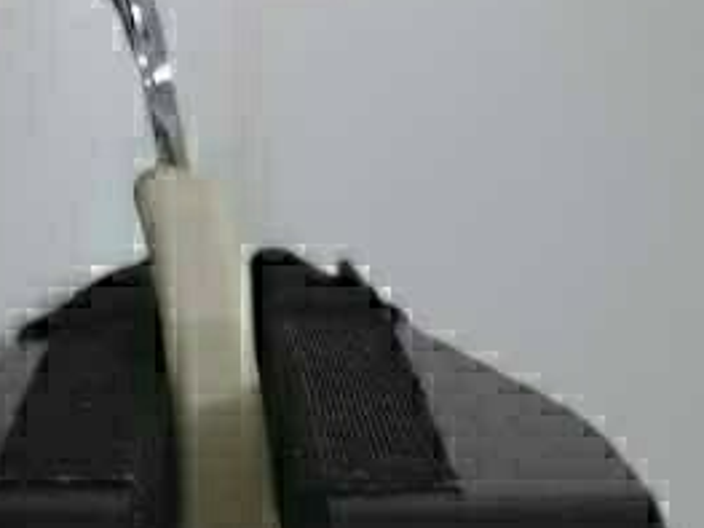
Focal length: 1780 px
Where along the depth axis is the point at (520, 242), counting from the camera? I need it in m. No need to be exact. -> 1.22 m
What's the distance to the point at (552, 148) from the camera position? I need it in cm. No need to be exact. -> 121 cm
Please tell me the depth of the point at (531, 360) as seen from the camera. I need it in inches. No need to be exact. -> 48 in
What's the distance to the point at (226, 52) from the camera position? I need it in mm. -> 1194 mm
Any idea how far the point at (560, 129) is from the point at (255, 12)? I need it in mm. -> 220 mm
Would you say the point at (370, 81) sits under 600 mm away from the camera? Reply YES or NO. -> NO
